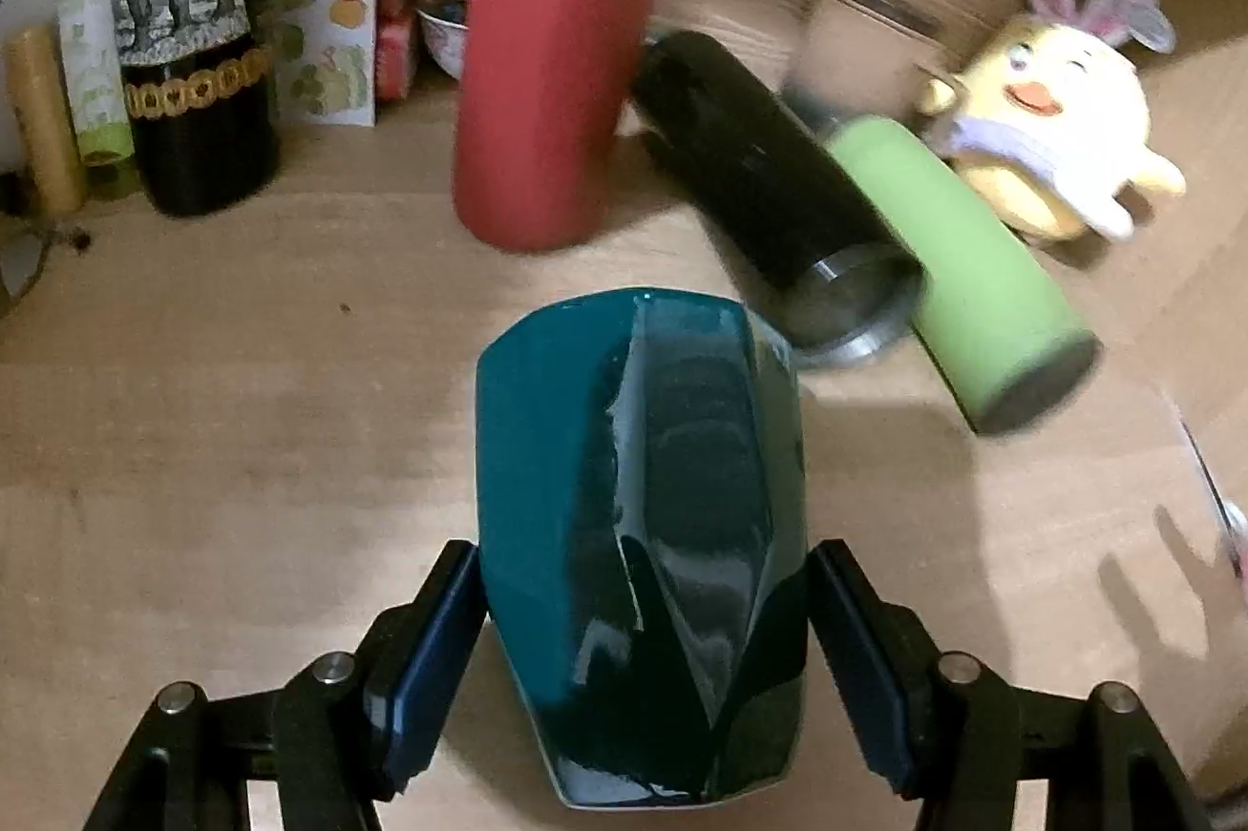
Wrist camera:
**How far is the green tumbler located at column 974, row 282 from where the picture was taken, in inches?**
8.0 inches.

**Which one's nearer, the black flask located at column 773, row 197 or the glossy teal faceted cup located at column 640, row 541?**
The glossy teal faceted cup.

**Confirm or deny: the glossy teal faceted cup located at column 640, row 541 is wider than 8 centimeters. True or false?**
False.

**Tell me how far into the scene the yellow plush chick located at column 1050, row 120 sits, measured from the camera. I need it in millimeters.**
292 millimeters.

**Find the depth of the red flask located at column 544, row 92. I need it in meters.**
0.163 meters.

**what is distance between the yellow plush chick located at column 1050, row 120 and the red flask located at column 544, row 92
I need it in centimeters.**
34.4 centimeters.

